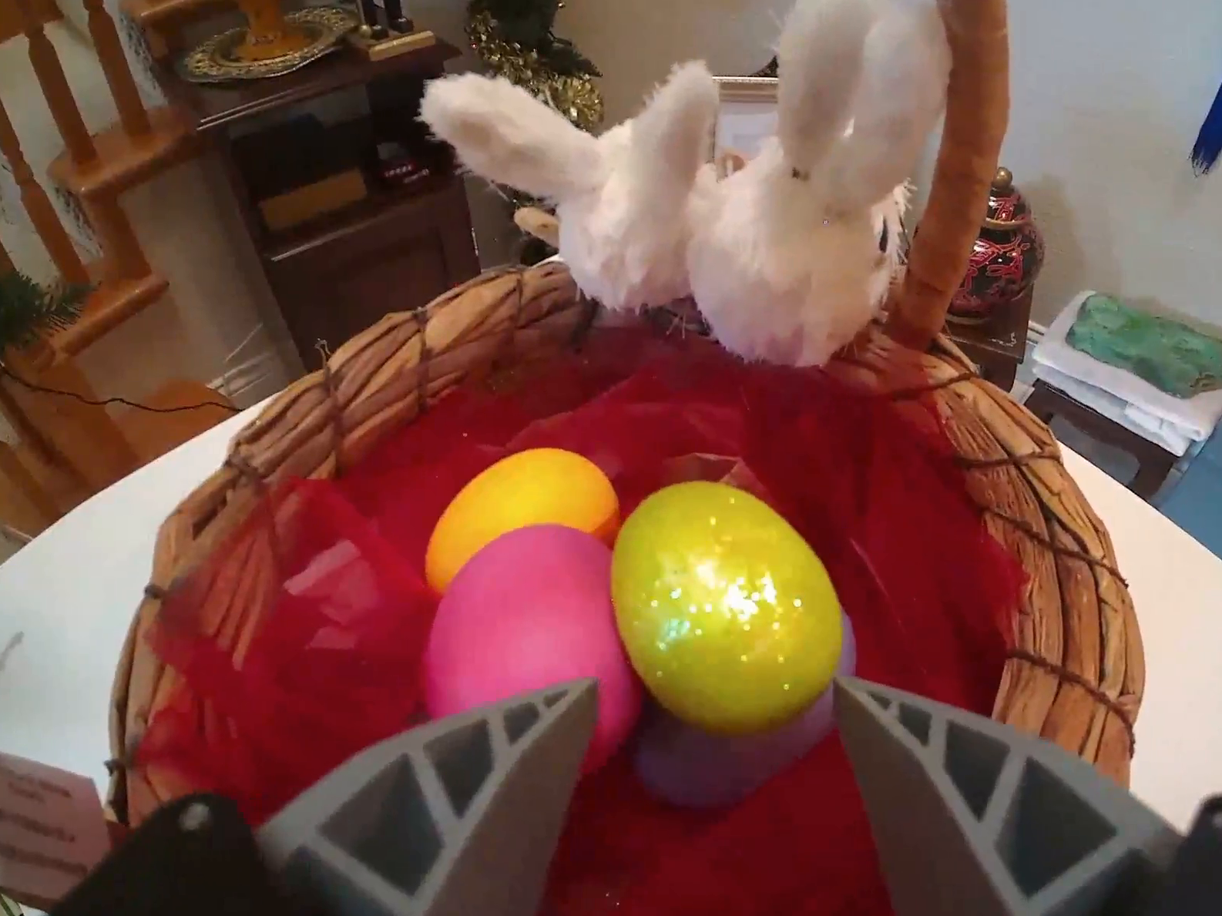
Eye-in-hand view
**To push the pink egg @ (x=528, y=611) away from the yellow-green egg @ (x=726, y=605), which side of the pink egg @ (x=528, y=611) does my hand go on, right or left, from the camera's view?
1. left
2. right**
2

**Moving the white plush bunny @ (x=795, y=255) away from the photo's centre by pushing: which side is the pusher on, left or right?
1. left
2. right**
1

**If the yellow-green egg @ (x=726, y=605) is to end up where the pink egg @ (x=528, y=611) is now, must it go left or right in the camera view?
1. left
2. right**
1

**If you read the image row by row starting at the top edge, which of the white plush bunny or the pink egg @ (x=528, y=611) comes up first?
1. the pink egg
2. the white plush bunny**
2

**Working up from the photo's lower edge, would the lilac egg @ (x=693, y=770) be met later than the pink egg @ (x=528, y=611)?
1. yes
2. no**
2

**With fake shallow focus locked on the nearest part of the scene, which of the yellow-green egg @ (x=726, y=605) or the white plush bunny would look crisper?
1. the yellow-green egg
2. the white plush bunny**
1

